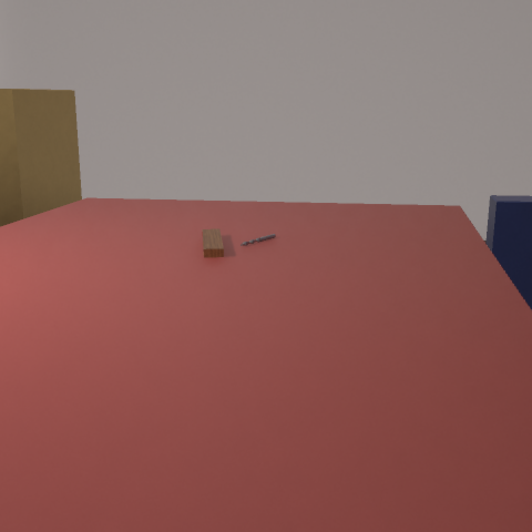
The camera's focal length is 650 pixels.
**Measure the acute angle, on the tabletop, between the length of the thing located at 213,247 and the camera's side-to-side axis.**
84°

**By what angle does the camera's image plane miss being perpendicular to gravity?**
76°

